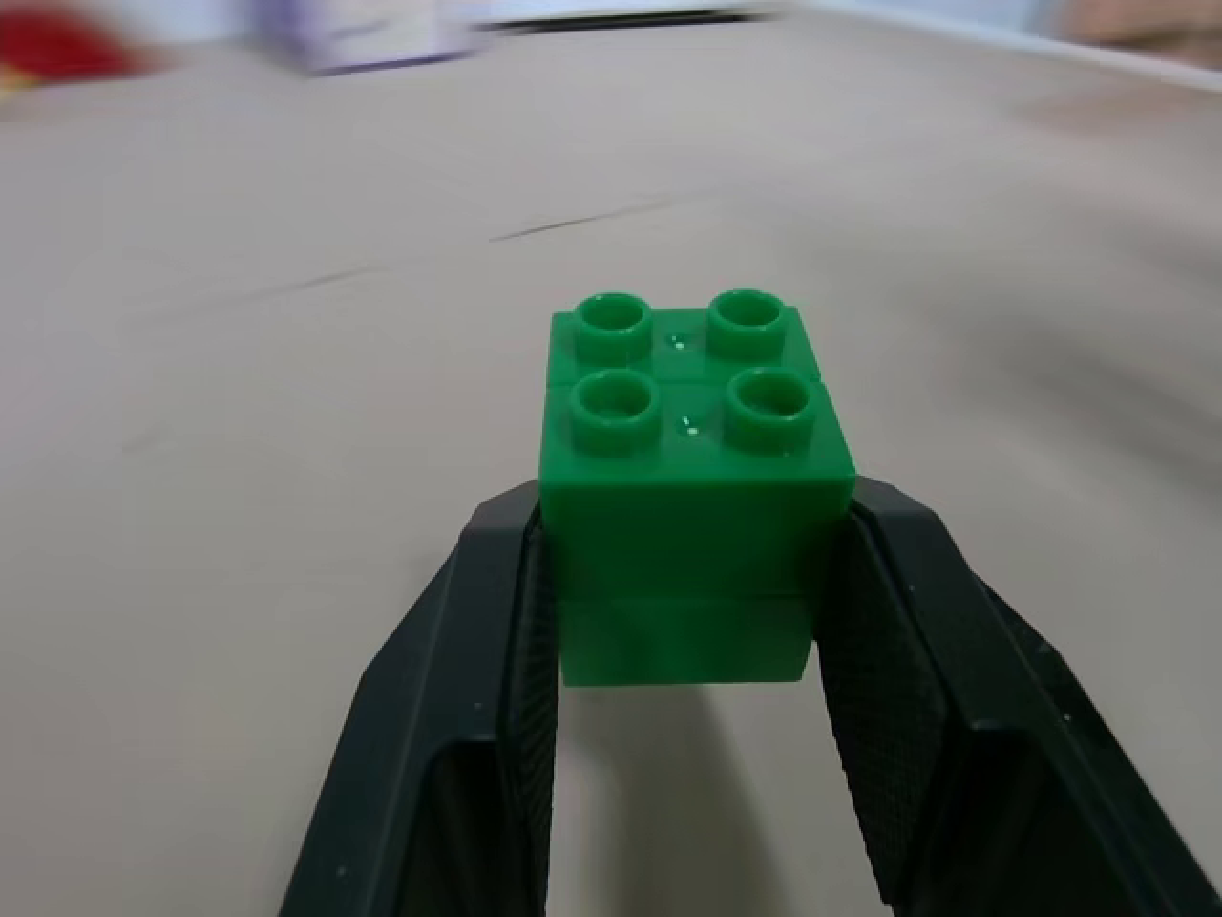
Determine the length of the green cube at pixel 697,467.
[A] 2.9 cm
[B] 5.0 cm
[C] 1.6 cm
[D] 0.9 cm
[B]
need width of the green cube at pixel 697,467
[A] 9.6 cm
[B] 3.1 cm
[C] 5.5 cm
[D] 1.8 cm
[B]
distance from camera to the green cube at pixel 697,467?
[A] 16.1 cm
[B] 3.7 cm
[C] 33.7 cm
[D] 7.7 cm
[D]
